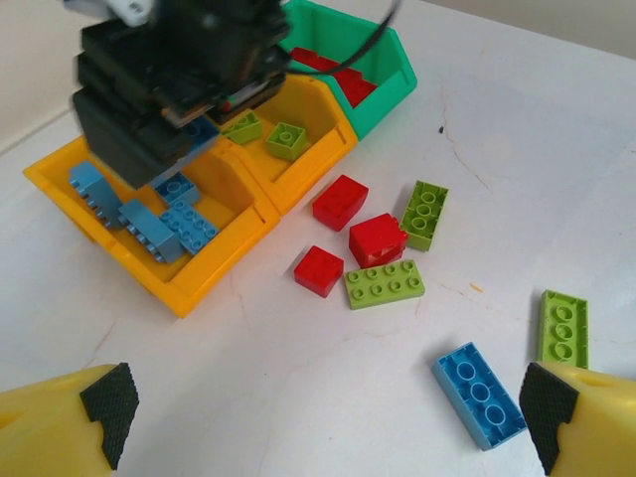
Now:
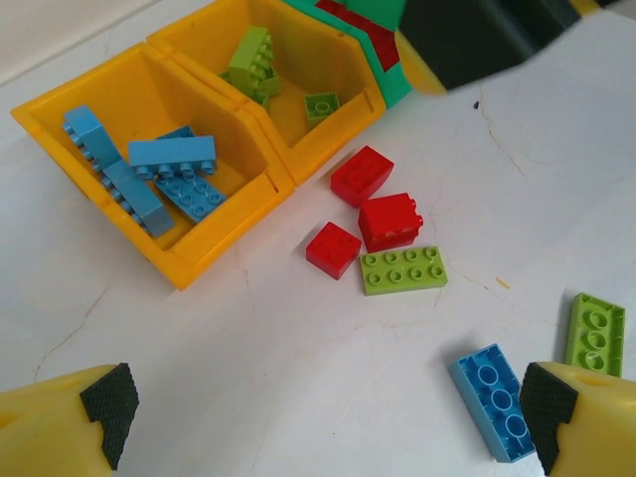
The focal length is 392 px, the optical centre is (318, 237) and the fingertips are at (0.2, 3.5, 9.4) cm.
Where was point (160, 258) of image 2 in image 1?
[162, 290]
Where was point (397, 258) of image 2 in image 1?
[377, 273]
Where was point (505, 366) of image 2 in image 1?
[481, 361]
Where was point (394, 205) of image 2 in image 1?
[379, 225]
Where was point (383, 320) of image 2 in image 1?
[368, 331]
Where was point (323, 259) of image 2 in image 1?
[310, 280]
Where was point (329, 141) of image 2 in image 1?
[308, 174]
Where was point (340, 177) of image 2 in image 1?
[321, 204]
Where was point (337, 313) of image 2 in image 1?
[326, 328]
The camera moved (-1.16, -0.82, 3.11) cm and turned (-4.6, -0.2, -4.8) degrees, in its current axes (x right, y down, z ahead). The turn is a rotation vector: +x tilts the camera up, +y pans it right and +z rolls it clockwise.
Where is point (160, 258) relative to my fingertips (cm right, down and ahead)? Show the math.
Same point in image 1: (162, 290)
Lens distortion: small
Without the rotation = (162, 290) rotated by (4.6, 0.2, 4.8) degrees = (162, 245)
Shift in y = 245 - 258 = -13 px
Pixels from centre = 245 - 237 = 8 px
Depth = (focal length * move down - pixels from centre * move ahead) / shift = (392 * (-0.82) - 8 * 3.11) / (-13) = (-321.44 - 24.88) / (-13) = -346.32 / (-13) = 26.6 cm
Right of the camera = (x - centre x) * depth / focal length = (160 - 318) * 26.6 / 392 = -10.7 cm
Down from the camera = (y - centre y) * depth / focal length = (258 - 237) * 26.6 / 392 = 1.4 cm
Offset = (right, down, depth) - fingertips = (-10.7, 1.4, 26.6) - (0.2, 3.5, 9.4) = (-10.9, -2.1, 17.2) cm
Would closing now pinch that exact spot? no
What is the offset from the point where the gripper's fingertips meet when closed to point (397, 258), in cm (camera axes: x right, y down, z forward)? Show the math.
Same point in image 1: (377, 273)
Lens distortion: small
Without the rotation = (377, 273) rotated by (4.6, 0.2, 4.8) degrees = (376, 246)
Shift in x = 376 - 397 = -21 px
Pixels from centre = 376 - 318 = 58 px
Depth = (focal length * move right - pixels from centre * move ahead) / shift = (392 * (-1.16) - 58 * 3.11) / (-21) = (-454.72 - 180.38) / (-21) = -635.1 / (-21) = 30.2 cm
Right of the camera = (x - centre x) * depth / focal length = (397 - 318) * 30.2 / 392 = 6.1 cm
Down from the camera = (y - centre y) * depth / focal length = (258 - 237) * 30.2 / 392 = 1.6 cm
Offset = (right, down, depth) - fingertips = (6.1, 1.6, 30.2) - (0.2, 3.5, 9.4) = (5.9, -1.9, 20.8) cm
Would closing now pinch that exact spot? no
